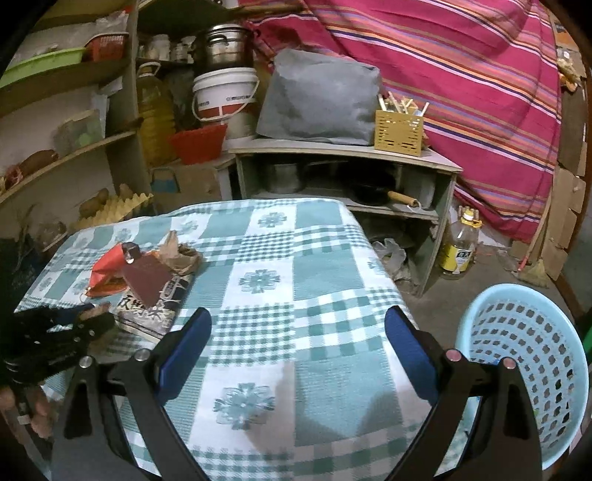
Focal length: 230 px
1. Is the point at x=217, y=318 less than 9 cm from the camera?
no
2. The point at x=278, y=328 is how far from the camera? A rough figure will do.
Maybe 21 cm.
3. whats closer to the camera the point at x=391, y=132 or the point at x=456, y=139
Closer: the point at x=391, y=132
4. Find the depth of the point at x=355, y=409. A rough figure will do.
Roughly 13 cm.
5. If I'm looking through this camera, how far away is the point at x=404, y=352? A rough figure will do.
I'd estimate 8 cm.
